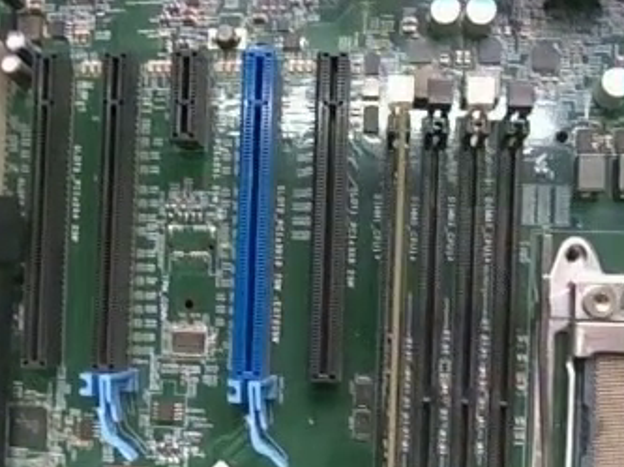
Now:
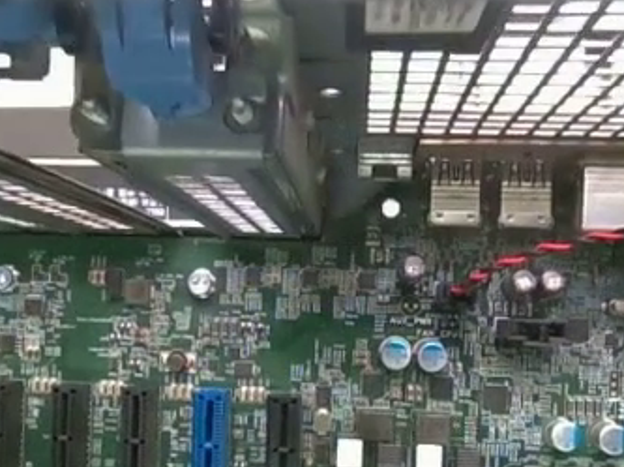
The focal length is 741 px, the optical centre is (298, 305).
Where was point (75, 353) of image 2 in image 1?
[125, 35]
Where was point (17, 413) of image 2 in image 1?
[67, 89]
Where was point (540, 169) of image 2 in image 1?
out of view
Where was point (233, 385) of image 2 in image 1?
[281, 59]
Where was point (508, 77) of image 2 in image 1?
out of view
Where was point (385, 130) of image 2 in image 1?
out of view
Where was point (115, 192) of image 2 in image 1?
out of view
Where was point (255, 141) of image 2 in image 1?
out of view
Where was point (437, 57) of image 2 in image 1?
out of view
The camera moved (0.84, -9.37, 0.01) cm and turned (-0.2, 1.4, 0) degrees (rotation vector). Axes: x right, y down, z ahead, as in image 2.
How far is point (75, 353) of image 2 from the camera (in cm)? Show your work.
Match in image 1: (125, 35)
Lens distortion: small
Without the rotation = (125, 35) rotated by (0.2, -1.4, 0) degrees = (106, 30)
Disparity in y = 30 - 353 = -323 px
Pixels from centre = 30 - 305 = -275 px
Depth = (focal length * move down - pixels from centre * move ahead) / disparity = (741 * (-9.37) - (-275) * 0.01) / (-323) = (-6943.17 - (-2.75)) / (-323) = -6940.42 / (-323) = 21.5 cm
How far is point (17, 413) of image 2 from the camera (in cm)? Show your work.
Match in image 1: (67, 89)
Lens distortion: small
Without the rotation = (67, 89) rotated by (0.2, -1.4, 0) degrees = (47, 84)
Disparity in y = 84 - 413 = -329 px
Pixels from centre = 84 - 305 = -221 px
Depth = (focal length * move down - pixels from centre * move ahead) / disparity = (741 * (-9.37) - (-221) * 0.01) / (-329) = (-6943.17 - (-2.21)) / (-329) = -6940.96 / (-329) = 21.1 cm
